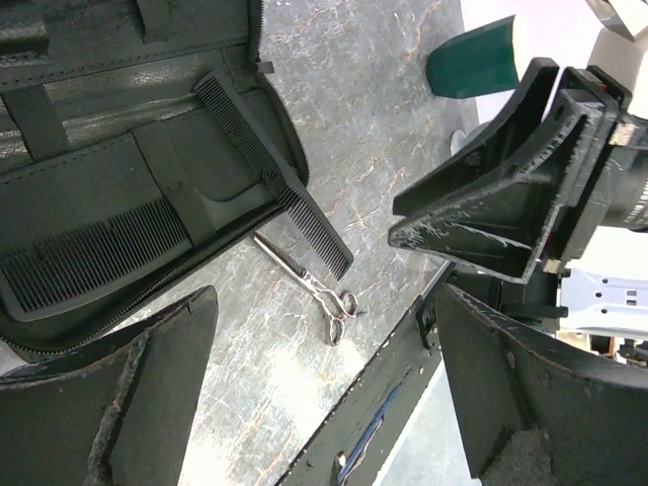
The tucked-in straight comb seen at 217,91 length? It's about 17.9 cm long.
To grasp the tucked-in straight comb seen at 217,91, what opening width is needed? Close to 2.2 cm.
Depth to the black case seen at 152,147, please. It's roughly 22.8 cm from the lens.
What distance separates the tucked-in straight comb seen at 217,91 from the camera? The camera is 26.0 cm from the tucked-in straight comb seen at 217,91.
